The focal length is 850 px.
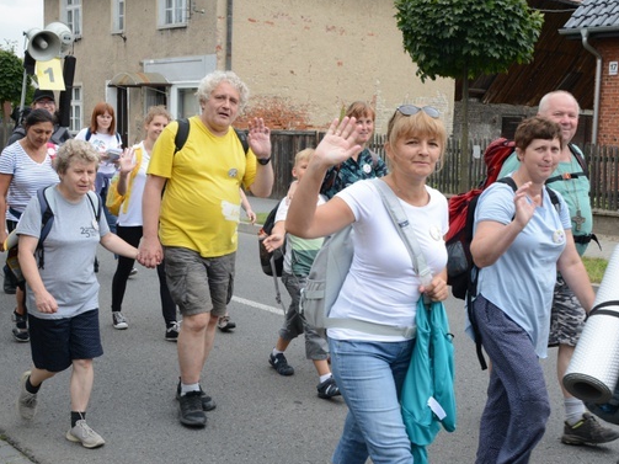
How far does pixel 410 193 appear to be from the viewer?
10.9ft

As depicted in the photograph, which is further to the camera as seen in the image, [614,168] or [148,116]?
[614,168]

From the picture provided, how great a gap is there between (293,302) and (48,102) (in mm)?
4287

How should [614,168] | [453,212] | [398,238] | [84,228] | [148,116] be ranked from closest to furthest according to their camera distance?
[398,238], [453,212], [84,228], [148,116], [614,168]

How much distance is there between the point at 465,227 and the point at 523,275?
344 mm

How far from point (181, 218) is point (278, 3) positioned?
1969 centimetres

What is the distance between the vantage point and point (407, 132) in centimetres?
320

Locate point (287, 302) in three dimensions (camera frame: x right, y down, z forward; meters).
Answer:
(-0.23, 0.72, 8.80)

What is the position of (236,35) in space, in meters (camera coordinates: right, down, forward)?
(-1.94, -5.27, 22.93)

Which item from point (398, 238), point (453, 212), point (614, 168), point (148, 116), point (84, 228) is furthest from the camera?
point (614, 168)

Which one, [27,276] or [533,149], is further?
[27,276]

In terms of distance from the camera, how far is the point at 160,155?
4831mm

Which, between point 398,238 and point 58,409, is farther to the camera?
point 58,409

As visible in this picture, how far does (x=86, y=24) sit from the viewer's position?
91.5 ft

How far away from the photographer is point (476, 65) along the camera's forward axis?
51.3 feet

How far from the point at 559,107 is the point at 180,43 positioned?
20.7m

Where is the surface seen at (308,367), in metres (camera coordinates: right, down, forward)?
(-0.01, 1.00, 6.29)

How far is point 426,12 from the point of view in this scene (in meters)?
15.2

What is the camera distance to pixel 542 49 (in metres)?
28.0

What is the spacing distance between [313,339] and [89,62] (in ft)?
79.8

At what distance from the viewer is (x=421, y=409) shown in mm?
3203

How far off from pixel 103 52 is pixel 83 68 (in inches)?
57.8

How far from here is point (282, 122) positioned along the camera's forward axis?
24.3 metres
